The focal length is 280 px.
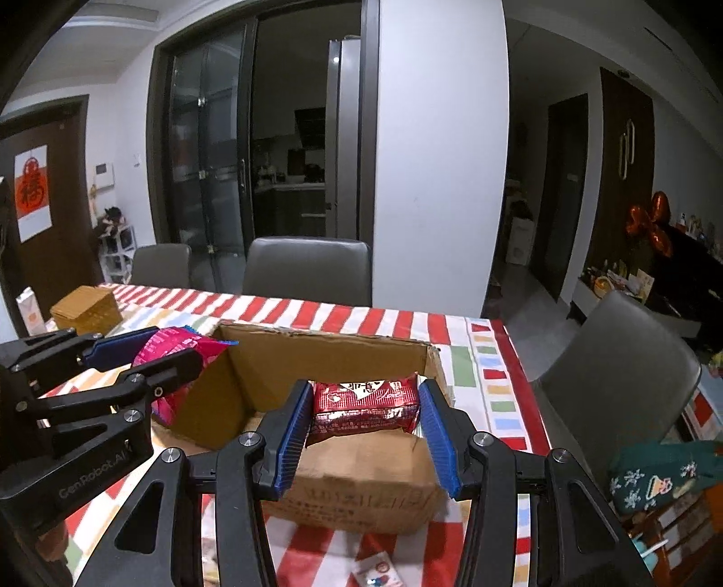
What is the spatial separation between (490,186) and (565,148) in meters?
2.037

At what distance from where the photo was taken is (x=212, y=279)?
1.777 m

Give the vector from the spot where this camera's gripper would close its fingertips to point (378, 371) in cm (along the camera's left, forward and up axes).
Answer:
(-1.3, 15.3, -2.6)

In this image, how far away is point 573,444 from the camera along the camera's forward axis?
0.518 metres

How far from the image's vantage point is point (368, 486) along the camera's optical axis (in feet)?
0.457

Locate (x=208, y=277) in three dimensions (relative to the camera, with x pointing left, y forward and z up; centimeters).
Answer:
(113.3, 178.0, 23.9)

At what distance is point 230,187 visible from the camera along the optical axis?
1416 millimetres

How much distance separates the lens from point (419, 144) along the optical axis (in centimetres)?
105.4

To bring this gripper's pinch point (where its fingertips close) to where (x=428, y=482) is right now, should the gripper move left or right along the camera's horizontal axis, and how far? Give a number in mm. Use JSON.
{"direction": "right", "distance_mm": 36}

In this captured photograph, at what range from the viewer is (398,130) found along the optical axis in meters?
1.038

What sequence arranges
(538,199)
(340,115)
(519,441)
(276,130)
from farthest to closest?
(276,130), (538,199), (340,115), (519,441)

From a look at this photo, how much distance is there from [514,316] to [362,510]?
224.4cm

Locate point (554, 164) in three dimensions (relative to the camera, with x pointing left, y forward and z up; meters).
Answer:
(-2.105, 2.250, 1.635)

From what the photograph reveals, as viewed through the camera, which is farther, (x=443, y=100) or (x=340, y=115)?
(x=340, y=115)

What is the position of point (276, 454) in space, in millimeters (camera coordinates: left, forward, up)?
(25, 68, -40)

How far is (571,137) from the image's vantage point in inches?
69.39

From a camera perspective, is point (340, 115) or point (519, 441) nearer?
point (519, 441)

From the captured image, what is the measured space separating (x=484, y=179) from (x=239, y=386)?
4.064ft

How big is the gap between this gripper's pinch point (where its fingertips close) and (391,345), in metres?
0.137

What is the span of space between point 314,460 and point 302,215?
3.399m

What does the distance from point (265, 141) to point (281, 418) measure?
156.72 inches

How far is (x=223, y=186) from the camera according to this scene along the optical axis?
4.650 ft

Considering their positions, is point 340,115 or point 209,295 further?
point 340,115

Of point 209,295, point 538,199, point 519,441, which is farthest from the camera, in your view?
point 538,199

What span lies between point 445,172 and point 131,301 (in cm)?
131.2

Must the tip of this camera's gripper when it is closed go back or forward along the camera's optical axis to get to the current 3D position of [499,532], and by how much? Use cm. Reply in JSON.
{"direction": "back", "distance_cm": 8.9}

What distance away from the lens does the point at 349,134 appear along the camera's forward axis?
121.1 centimetres
